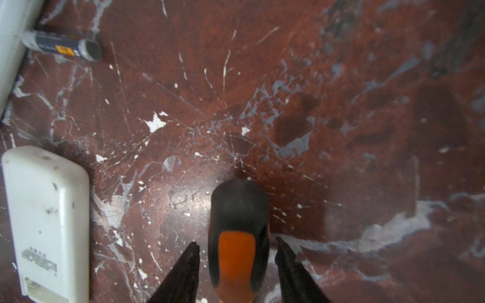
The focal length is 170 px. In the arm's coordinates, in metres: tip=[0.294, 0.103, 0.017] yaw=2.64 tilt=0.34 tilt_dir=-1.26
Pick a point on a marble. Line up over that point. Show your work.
Marble: at (325, 99)
Where the gripper would land: (234, 250)
Error right in the image ≈ 0.040 m
Error up in the image ≈ 0.075 m
Image right, in the arm's axes = (cos(yaw), sin(yaw)) = (cos(2.64), sin(2.64)) = (-0.877, 0.481)
Image up, in the arm's axes = (-sin(yaw), cos(yaw)) = (-0.481, -0.877)
Move = error right × image right + error up × image up = 0.040 × (-0.877, 0.481) + 0.075 × (-0.481, -0.877) = (-0.071, -0.047) m
Goal = tip + move = (0.294, 0.103) + (-0.071, -0.047) = (0.223, 0.056) m
Length of the move = √((-0.071)² + (-0.047)²) = 0.085 m
Already lined up (within 0.02 m)? 0.085 ≥ 0.02, so no
